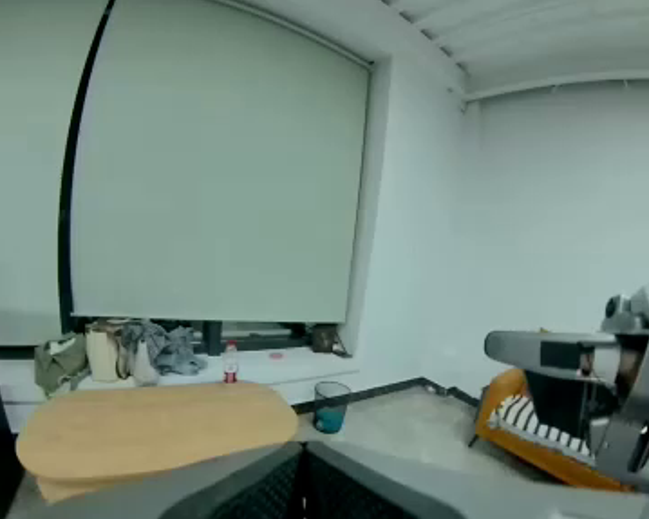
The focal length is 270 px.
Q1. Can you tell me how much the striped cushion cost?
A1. No, I can't tell its price from what I see.

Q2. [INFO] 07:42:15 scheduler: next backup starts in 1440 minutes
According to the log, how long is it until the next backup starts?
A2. 1440 minutes

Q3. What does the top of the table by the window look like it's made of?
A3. It looks like it's made of light-coloured wood.

Q4. Give me the depth of the table at pixel (159, 433). [centimeters] Leave out the unit.
A4. 67

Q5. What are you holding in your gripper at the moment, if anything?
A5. Nothing that I can see

Q6. Give me the range from the camera to the point at (344, 252). [centimeters] Leave out the unit.
A6. 190

Q7. Now find how far the point at (299, 371) is from the point at (378, 440). [centimeters] Leave out the unit.
A7. 66

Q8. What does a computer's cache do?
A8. It keeps frequently used data close at hand so that it can be reached faster.

